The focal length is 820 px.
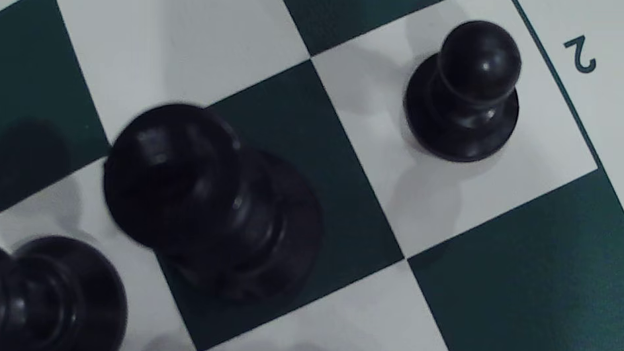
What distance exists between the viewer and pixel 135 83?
0.448 ft

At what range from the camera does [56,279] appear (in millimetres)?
118

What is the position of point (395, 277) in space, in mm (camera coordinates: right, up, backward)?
(13, -16, -128)

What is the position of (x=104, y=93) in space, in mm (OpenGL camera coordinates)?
(-36, 15, -137)

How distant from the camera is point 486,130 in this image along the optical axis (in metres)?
0.12

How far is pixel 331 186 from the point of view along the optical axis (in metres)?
0.13

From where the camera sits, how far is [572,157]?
0.425ft

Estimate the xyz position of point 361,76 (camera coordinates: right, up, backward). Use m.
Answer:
(0.008, 0.016, -0.134)

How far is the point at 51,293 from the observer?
11.5cm

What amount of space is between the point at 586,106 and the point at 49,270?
3.56 inches

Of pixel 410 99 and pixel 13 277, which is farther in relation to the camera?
pixel 410 99

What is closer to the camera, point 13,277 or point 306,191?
point 13,277

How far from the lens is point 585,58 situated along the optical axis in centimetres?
13.2

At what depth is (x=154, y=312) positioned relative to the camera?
0.13 meters

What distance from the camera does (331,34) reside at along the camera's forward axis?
0.14 metres

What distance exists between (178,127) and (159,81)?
0.206 ft

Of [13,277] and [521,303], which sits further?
[521,303]

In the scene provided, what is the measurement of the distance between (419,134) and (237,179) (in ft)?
0.17

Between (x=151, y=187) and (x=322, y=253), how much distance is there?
0.190 ft

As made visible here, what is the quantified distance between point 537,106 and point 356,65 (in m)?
0.03

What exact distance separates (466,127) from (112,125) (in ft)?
0.19
